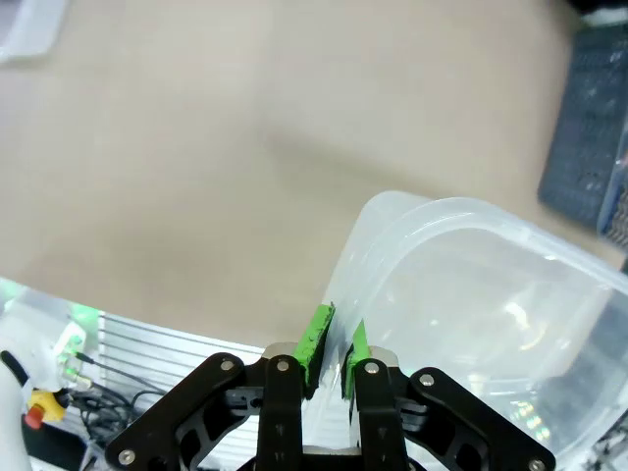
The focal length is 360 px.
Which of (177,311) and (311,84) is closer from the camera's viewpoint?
(311,84)

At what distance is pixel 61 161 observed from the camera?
12.72 inches

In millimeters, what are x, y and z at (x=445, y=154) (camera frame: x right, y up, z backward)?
(154, 101, -388)

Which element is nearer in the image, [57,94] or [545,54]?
[57,94]

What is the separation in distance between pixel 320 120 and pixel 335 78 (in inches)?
1.84

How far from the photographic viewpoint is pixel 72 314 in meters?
0.52

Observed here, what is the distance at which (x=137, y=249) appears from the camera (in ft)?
1.22

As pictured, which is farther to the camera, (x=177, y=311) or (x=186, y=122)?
(x=177, y=311)

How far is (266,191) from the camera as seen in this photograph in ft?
1.23

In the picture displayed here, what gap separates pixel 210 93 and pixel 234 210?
0.13 m

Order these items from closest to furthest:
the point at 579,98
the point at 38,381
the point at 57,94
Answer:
the point at 57,94, the point at 579,98, the point at 38,381

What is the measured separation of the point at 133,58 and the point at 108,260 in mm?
229

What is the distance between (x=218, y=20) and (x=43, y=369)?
0.55 metres

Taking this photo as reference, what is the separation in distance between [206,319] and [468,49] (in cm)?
45.2

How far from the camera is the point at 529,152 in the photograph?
40.3 centimetres

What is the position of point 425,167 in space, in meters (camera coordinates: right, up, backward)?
(0.128, 0.084, -0.390)

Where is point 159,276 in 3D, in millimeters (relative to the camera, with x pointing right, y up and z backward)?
(-180, -41, -387)

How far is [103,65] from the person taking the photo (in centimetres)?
29.7

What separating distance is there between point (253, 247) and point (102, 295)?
0.669ft

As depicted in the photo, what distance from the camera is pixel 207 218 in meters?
0.37

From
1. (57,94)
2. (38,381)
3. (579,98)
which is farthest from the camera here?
(38,381)

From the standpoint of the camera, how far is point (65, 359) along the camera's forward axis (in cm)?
47.9

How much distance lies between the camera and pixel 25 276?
1.171 ft
